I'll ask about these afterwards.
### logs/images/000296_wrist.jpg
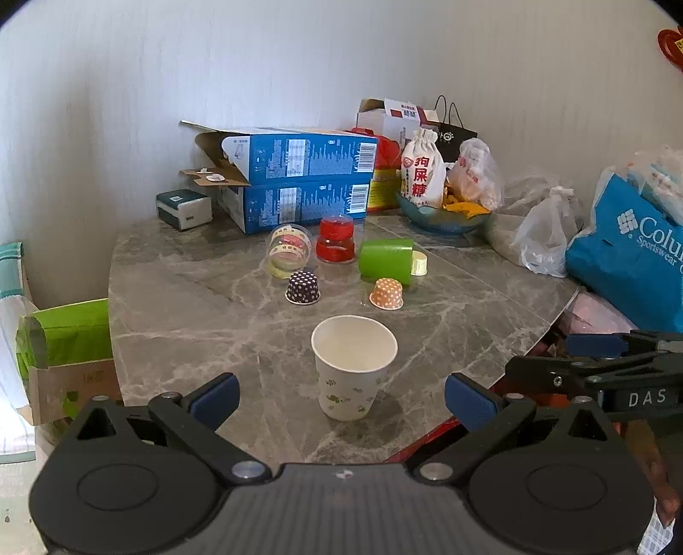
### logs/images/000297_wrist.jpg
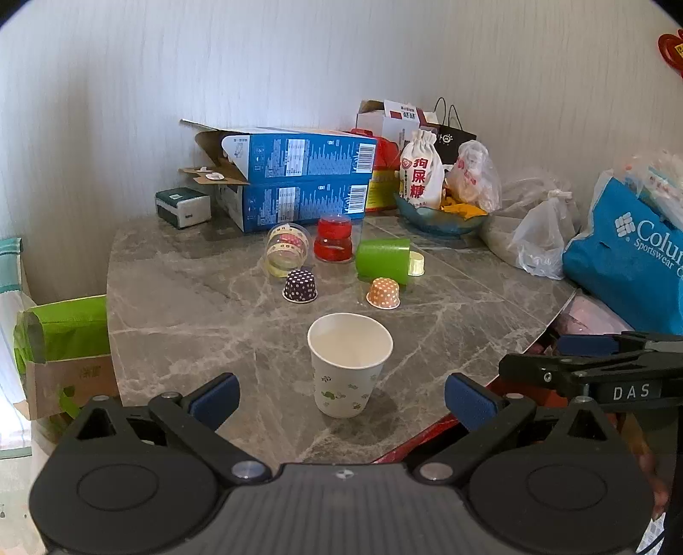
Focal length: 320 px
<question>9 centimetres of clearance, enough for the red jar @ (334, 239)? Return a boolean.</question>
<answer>True</answer>
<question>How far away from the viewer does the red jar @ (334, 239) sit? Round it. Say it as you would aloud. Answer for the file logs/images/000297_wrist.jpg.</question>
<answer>Fifty-three centimetres.</answer>
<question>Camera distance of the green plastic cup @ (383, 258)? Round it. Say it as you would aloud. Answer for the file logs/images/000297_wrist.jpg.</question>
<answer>Forty-eight centimetres.</answer>
